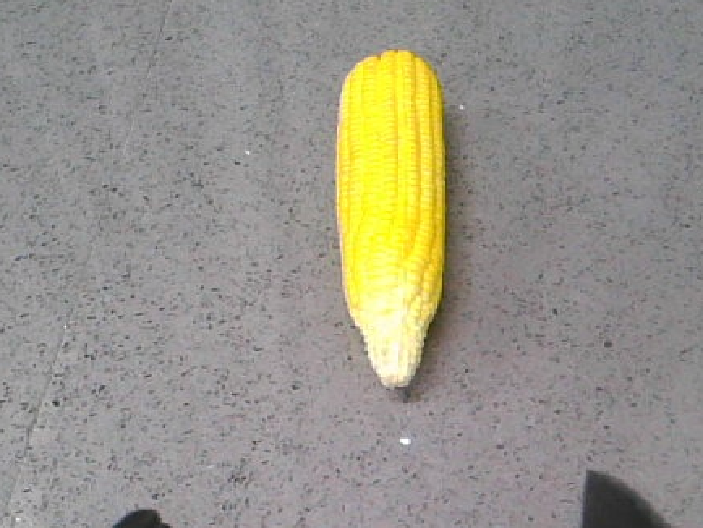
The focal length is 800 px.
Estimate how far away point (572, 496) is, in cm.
30.8
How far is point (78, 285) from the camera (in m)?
0.362
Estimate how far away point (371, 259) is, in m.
0.323
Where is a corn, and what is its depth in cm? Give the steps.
Position in the image: (392, 110)
Edges: (337, 219), (444, 219)
Apparent span = 444 − 337 = 107 px
Actual span ≈ 4.6 cm
Depth = focal length × actual span ÷ apparent span = 800 × 4.6 ÷ 107 = 34.4 cm
